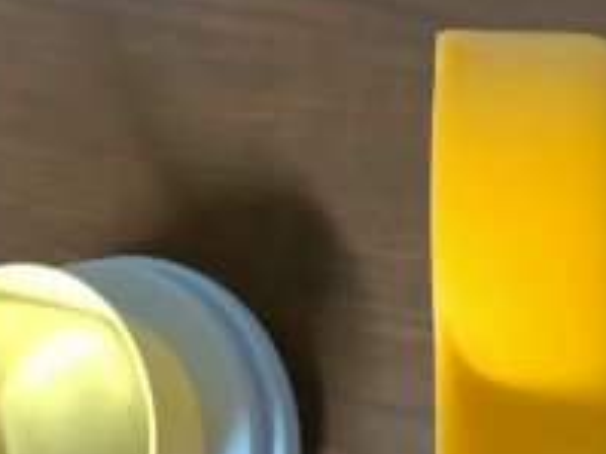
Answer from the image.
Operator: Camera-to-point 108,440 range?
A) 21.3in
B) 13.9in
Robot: B)
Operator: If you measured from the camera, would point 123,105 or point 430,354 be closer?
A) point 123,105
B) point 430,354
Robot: B)
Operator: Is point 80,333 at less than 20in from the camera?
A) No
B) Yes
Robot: B)
